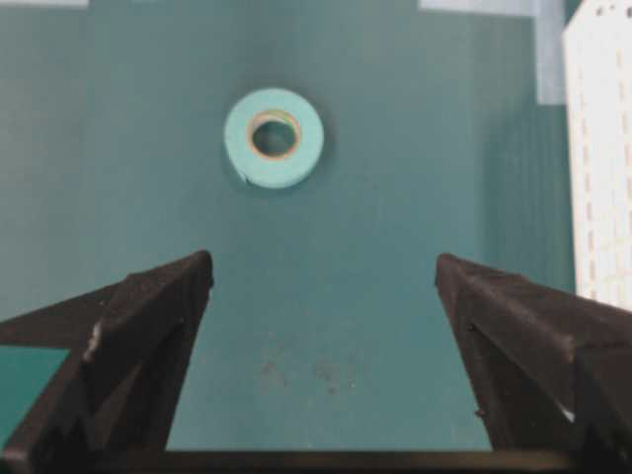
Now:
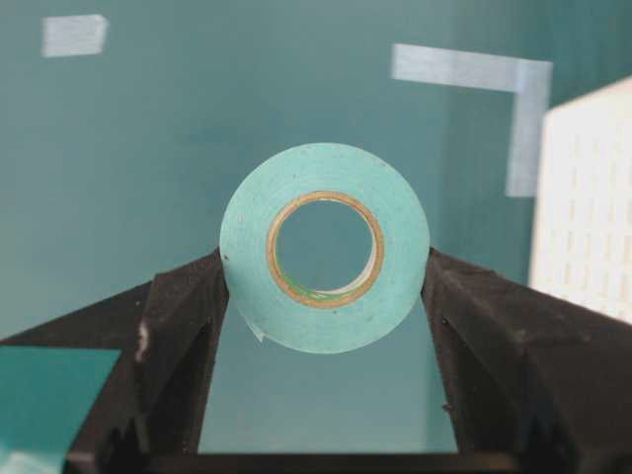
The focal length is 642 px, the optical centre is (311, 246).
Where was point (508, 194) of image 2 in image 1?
[539, 102]
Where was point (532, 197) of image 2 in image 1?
[563, 105]
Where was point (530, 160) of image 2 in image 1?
[555, 72]
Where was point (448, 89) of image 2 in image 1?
[471, 16]
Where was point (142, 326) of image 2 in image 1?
on the gripper
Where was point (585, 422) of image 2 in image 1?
on the gripper
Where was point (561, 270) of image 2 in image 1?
[591, 144]
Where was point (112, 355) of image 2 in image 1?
on the gripper
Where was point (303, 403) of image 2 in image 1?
[352, 293]
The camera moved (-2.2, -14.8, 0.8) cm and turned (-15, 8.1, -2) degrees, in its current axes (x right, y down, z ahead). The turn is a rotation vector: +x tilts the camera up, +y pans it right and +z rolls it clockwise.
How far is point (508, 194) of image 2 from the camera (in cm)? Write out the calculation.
Same point in image 1: (539, 102)
Lens distortion: small
With the camera's turn undone = (539, 102) rotated by (15, -8.1, 2) degrees = (465, -72)
Disparity in y = -72 - 194 = -266 px
Pixels from centre = -72 - 246 = -318 px
Depth = (focal length * move down - pixels from centre * move ahead) / disparity = (642 * (-14.8) - (-318) * 0.8) / (-266) = (-9501.6 - (-254.4)) / (-266) = -9247.2 / (-266) = 34.8 cm
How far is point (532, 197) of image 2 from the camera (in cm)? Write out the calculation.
Same point in image 1: (563, 105)
Lens distortion: small
With the camera's turn undone = (563, 105) rotated by (15, -8.1, 2) degrees = (489, -67)
Disparity in y = -67 - 197 = -264 px
Pixels from centre = -67 - 246 = -313 px
Depth = (focal length * move down - pixels from centre * move ahead) / disparity = (642 * (-14.8) - (-313) * 0.8) / (-264) = (-9501.6 - (-250.4)) / (-264) = -9251.2 / (-264) = 35.0 cm
